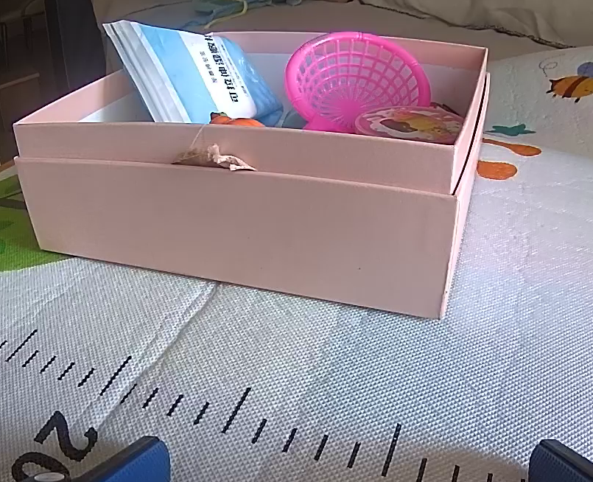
Q: Let me check the distance from point 269,77 to point 221,135. In mm, please. A rough figure will do.
A: 144
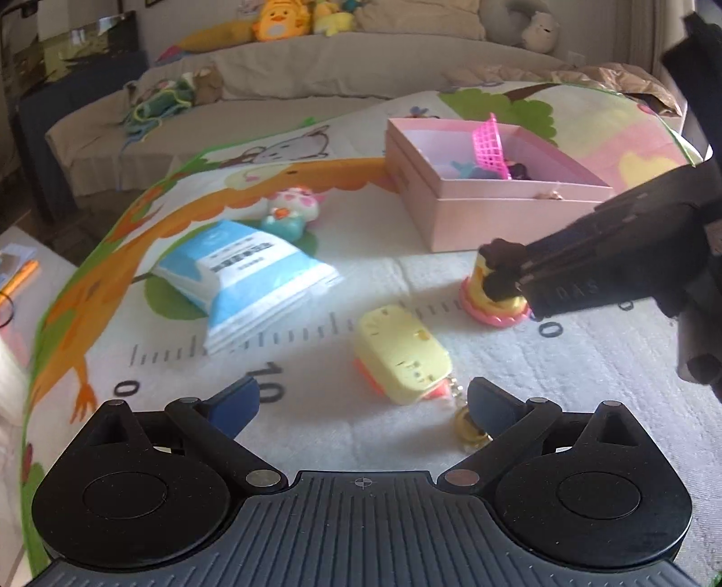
Q: Let me check the distance from point 151,288 to point 120,170. In mm, please. A rough figure will do.
A: 1177
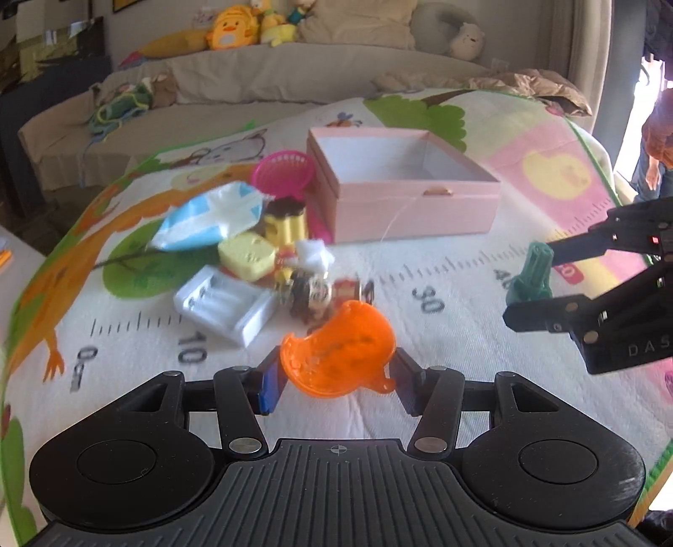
Q: Let me check the distance from point 543,335 to point 496,221. In mm, please. A rough figure will do.
A: 191
